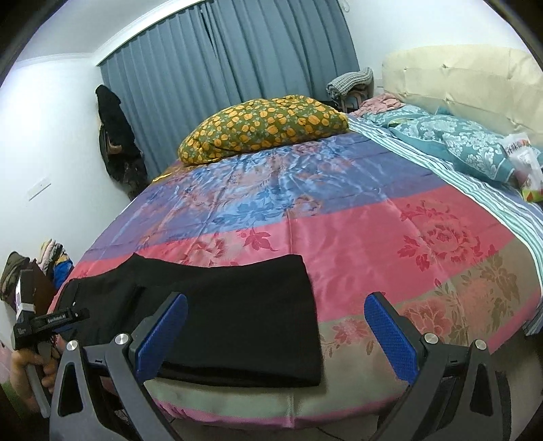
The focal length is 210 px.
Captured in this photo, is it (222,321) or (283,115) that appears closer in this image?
(222,321)

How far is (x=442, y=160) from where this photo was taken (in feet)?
1.582

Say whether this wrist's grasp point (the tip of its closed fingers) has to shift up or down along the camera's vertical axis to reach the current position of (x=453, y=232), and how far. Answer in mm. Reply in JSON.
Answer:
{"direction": "up", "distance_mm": 37}

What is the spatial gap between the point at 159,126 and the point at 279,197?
2.440 m

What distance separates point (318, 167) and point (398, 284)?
50.6 centimetres

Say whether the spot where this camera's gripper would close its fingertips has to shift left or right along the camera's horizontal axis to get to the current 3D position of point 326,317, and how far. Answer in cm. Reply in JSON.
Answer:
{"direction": "right", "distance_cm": 5.9}

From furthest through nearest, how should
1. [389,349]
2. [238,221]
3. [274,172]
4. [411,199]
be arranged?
[274,172], [238,221], [411,199], [389,349]

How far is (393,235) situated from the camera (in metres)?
0.311

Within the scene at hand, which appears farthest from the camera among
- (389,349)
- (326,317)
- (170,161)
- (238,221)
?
(170,161)

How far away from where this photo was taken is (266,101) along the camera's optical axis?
3.229 ft

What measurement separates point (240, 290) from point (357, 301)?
0.158 m

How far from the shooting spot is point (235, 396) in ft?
0.571

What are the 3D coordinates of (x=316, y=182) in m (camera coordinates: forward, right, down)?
(0.558, 0.113, -0.138)

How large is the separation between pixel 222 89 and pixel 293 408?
257.3 centimetres

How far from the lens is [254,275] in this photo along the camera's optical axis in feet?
0.984

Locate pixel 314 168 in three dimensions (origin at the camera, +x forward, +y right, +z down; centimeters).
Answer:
(65.5, 12.9, -21.2)

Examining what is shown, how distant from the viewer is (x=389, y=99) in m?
1.037

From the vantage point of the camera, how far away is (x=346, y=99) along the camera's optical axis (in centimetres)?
185.5

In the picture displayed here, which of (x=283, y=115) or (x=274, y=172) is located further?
(x=283, y=115)

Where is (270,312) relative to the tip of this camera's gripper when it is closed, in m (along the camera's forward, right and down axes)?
(0.116, -0.007, 0.062)

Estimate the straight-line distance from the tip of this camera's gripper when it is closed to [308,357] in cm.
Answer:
11.6

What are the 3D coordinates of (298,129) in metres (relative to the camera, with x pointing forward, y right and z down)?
(0.920, 0.115, -0.501)

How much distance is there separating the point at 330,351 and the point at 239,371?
0.097 meters

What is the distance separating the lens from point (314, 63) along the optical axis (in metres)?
1.785

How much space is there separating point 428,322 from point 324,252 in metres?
0.192

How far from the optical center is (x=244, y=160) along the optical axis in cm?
91.6

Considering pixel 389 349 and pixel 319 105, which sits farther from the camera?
pixel 319 105
